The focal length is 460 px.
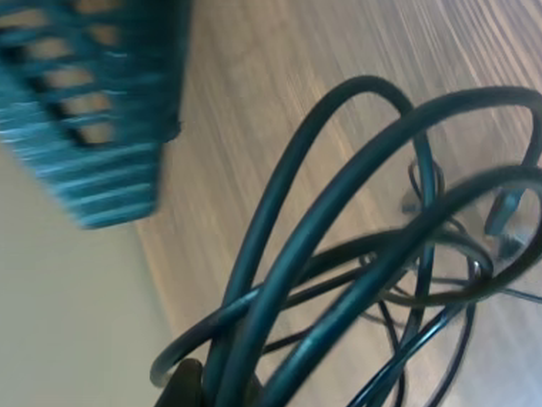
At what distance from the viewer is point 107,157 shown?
0.253 ft

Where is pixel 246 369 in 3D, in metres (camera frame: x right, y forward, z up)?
(-0.004, 0.080, -0.029)

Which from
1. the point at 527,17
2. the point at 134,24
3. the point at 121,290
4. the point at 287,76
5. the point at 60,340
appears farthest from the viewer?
the point at 121,290

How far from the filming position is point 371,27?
427 millimetres

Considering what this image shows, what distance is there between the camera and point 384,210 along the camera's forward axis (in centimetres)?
44.0

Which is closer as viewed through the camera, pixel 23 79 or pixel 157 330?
pixel 23 79

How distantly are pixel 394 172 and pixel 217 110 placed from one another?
233 millimetres

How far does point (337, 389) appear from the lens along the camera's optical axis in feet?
1.64

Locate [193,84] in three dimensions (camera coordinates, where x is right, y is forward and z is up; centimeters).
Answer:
(-9.9, 58.1, 14.9)

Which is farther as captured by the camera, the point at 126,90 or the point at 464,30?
the point at 464,30

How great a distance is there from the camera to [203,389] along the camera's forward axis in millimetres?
77

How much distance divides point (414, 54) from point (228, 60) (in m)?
0.22

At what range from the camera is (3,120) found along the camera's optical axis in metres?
0.07

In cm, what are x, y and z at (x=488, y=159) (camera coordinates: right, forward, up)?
(16.8, 38.0, 3.4)

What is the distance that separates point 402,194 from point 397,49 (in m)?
0.13

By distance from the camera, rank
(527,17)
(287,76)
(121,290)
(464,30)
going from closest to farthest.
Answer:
(527,17)
(464,30)
(287,76)
(121,290)

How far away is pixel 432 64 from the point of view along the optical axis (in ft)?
1.30

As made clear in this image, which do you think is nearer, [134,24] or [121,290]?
[134,24]

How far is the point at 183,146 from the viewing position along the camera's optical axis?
60.9 centimetres

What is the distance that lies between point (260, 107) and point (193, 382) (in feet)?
1.51

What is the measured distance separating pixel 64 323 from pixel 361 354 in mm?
386

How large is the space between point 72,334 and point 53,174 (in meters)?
0.59

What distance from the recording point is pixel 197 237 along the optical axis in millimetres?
614
